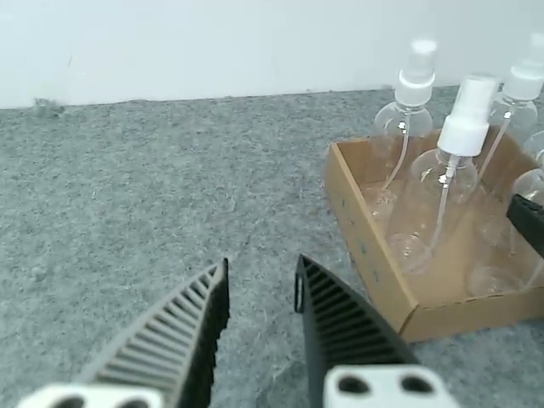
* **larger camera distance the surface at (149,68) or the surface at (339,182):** The surface at (149,68).
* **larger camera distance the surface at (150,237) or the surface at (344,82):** The surface at (344,82).
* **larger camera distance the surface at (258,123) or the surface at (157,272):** The surface at (258,123).
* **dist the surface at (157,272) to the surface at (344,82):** 0.310 m.
